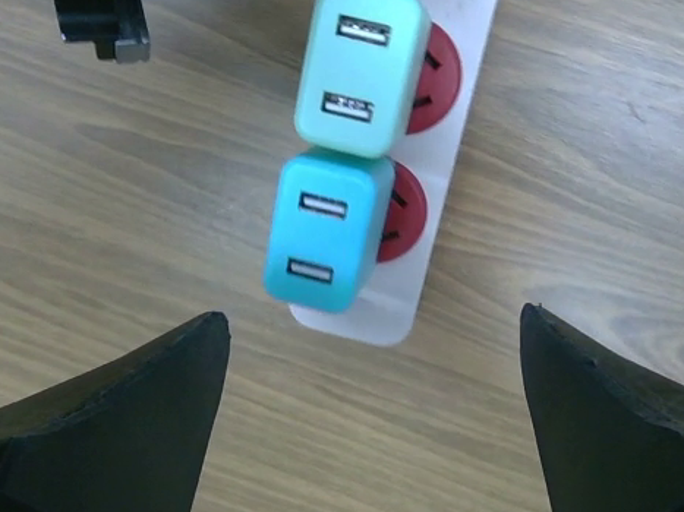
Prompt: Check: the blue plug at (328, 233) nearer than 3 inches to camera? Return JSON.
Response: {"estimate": false}

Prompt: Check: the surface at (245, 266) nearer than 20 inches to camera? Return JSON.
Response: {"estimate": true}

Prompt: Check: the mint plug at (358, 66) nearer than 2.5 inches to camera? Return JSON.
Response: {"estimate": false}

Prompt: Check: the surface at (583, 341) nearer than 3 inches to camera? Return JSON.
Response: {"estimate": false}

